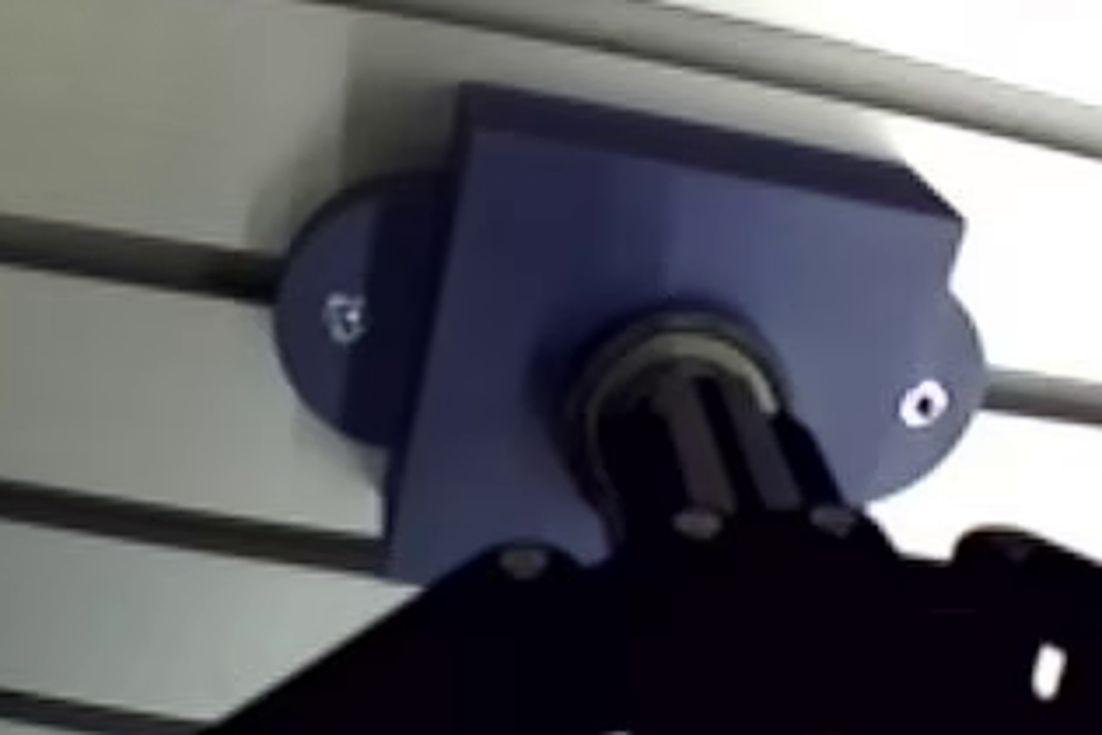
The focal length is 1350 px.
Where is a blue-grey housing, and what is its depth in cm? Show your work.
Location: (530, 313)
Edge pixels: (281, 363), (958, 250)
Size in pixels = sqrt((958 - 281)**2 + (363 - 250)**2) = 686 px
Physical size ~ 10.5 cm
Distance = focal length * physical size / size in pixels = 1350 * 10.5 / 686 = 20.7 cm
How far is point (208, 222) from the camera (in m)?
0.209
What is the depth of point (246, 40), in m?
0.197
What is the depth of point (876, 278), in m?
0.192
